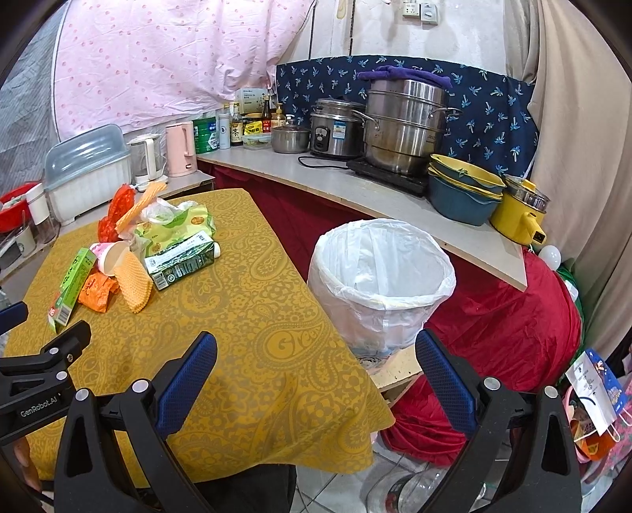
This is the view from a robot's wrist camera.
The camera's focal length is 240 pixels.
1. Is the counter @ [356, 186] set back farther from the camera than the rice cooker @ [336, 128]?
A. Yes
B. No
B
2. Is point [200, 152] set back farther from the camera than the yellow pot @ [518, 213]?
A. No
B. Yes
B
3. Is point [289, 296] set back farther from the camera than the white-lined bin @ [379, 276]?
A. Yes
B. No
B
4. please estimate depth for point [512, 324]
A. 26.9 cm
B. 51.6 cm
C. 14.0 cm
B
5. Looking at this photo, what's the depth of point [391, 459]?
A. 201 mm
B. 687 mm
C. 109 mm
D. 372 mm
B
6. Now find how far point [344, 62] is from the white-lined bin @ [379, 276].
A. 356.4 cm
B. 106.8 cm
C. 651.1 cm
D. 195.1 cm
B
